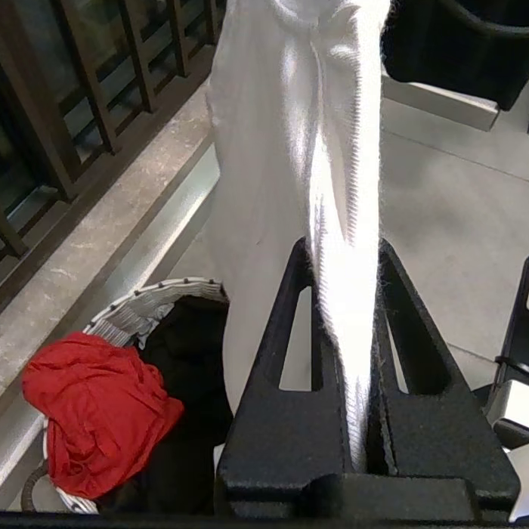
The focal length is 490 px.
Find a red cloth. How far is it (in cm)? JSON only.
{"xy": [90, 385], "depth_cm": 68.2}
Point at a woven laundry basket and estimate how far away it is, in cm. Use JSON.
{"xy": [134, 313], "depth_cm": 80.6}
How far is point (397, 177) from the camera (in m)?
1.524
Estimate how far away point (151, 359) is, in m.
0.768
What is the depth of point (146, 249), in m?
1.044
